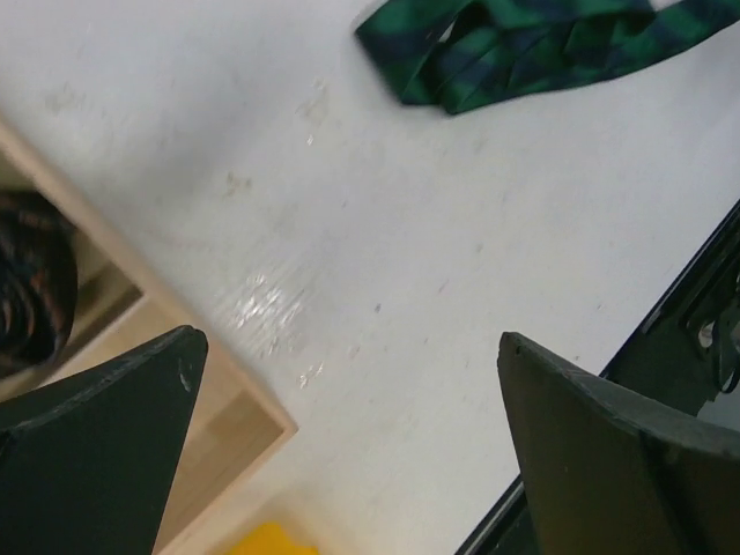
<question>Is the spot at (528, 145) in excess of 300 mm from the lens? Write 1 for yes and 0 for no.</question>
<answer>1</answer>
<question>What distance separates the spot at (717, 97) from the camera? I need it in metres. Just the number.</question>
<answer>0.47</answer>
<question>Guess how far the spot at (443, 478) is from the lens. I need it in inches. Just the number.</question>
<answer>16</answer>
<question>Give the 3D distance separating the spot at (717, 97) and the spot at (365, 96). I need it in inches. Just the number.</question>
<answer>14</answer>
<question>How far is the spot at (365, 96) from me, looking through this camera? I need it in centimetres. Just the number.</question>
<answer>32</answer>
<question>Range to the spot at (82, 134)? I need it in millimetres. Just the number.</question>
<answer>260</answer>
